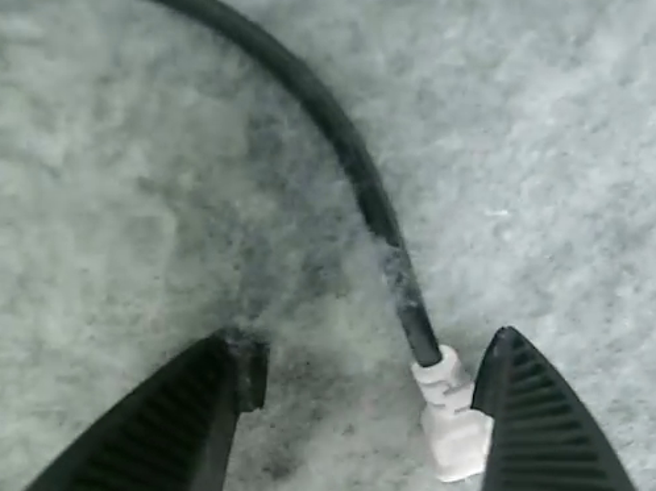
I'm trying to figure out how much farther back the point at (557, 313) is than the point at (96, 115). Any idea? I need it in mm.
=> about 53 mm
How far apart, point to point, are the point at (378, 137) and the point at (96, 115)? I need it in mm.
=> about 43 mm
Could you estimate how far the point at (510, 63) is from the camera? I need it in mm.
=> about 96 mm
